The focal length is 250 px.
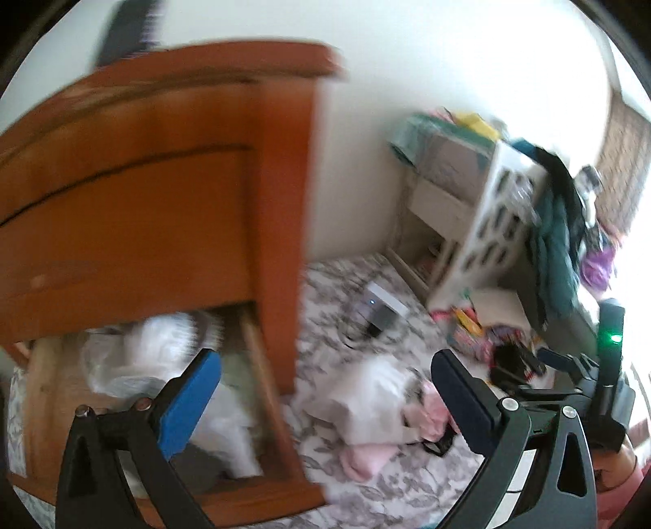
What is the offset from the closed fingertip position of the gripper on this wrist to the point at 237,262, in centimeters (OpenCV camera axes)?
(-7.4, -4.8, 7.2)

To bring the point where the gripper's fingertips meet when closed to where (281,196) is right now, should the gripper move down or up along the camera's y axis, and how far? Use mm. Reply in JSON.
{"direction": "up", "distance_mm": 95}

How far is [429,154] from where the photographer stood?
47.9cm

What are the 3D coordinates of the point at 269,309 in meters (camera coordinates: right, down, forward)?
(-0.056, 0.032, 0.251)

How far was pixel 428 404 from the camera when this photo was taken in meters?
0.332

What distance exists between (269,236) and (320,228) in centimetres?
48.1

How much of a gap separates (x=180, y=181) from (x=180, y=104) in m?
0.053

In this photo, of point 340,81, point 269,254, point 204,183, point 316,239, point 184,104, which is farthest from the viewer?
point 316,239

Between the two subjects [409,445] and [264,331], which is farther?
[409,445]

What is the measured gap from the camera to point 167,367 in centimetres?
19.8

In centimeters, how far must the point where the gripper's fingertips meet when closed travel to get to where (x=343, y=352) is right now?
39.1

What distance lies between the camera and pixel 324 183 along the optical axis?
0.582m

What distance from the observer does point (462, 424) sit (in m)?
0.074

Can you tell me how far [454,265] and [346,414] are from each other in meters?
0.392

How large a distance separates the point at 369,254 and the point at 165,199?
0.697m

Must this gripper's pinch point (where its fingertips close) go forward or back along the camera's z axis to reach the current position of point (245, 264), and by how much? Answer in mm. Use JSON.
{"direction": "forward", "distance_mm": 76}

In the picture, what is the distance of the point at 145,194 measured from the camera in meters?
0.132

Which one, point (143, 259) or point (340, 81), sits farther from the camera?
point (340, 81)

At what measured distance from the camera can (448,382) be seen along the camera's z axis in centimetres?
9.1

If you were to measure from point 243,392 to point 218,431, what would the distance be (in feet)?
0.200

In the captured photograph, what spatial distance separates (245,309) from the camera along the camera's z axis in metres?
0.270

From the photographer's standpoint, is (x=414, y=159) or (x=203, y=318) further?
(x=414, y=159)

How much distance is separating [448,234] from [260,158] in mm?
544

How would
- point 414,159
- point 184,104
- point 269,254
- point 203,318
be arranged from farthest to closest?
point 414,159 → point 203,318 → point 269,254 → point 184,104

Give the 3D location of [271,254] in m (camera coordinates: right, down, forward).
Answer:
(-0.045, -0.020, 0.207)

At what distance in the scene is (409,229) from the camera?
0.763 m

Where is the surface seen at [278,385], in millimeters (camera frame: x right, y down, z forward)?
(-75, 174, 378)
